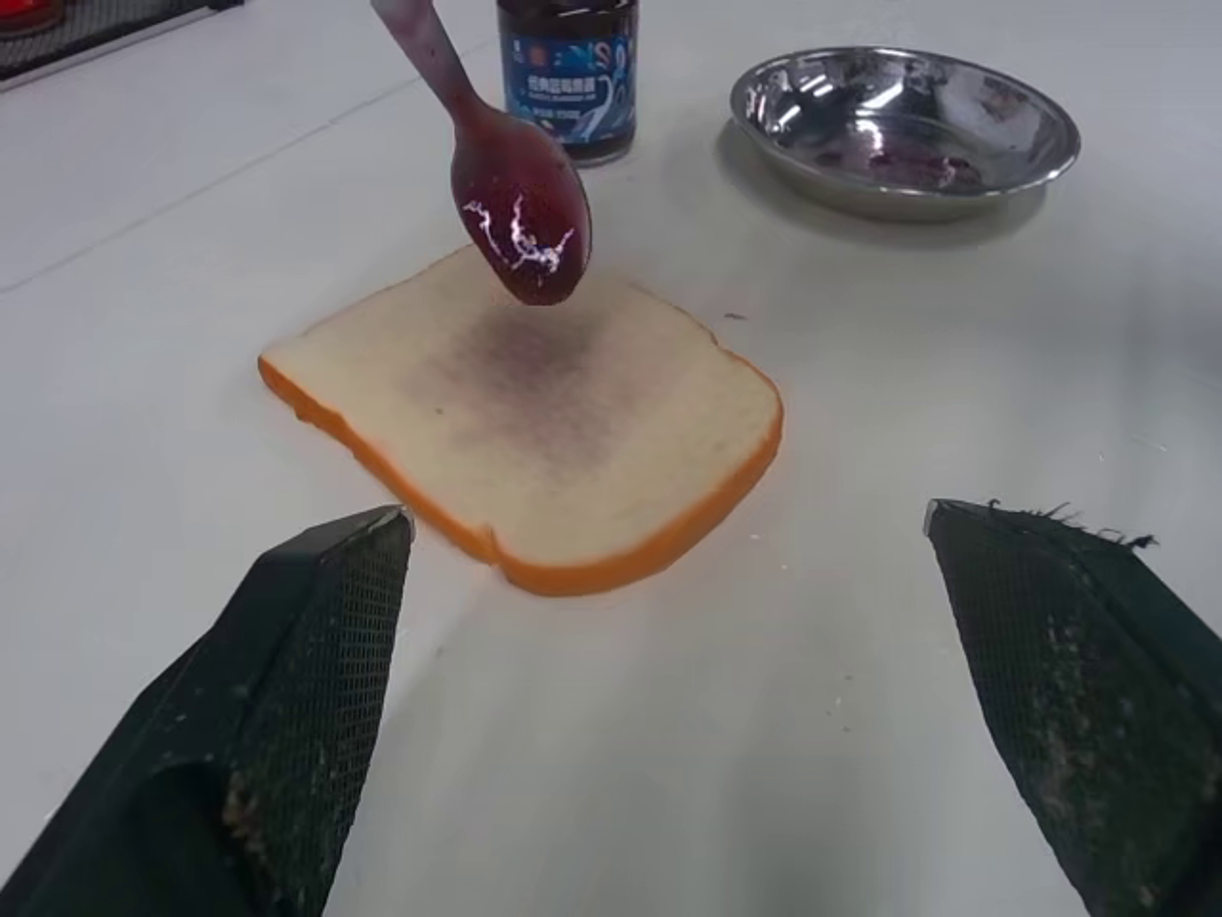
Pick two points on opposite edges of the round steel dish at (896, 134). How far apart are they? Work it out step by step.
True span ~ 13.5 cm
Endpoints: (732, 122), (1080, 149)
Apparent span = sqrt((1080 - 732)**2 + (149 - 122)**2) = 349 px
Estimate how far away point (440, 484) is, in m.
0.19
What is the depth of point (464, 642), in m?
0.17
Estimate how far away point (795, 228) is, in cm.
29.5
